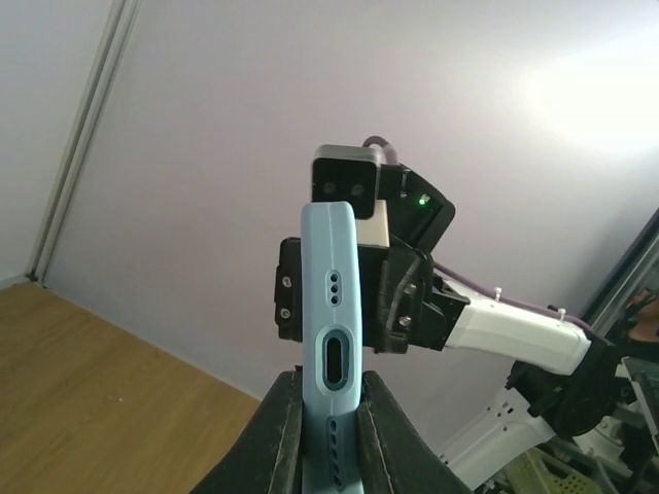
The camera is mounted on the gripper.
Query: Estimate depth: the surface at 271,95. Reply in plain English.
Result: From the lens, the surface at 271,95 is about 73.1cm away.
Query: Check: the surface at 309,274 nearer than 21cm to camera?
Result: yes
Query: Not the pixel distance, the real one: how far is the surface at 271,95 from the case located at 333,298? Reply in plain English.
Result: Measured point to point, the surface at 271,95 and the case located at 333,298 are 71.9cm apart.
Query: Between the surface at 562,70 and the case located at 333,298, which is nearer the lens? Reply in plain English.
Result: Checking the case located at 333,298 against the surface at 562,70, the one with less depth is the case located at 333,298.
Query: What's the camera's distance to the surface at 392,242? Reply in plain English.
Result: The surface at 392,242 is at a depth of 33.0cm.
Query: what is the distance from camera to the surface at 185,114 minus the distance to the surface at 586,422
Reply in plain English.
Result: The depth gap between the surface at 586,422 and the farther surface at 185,114 is 29.7cm.
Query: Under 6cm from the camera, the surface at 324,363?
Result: no
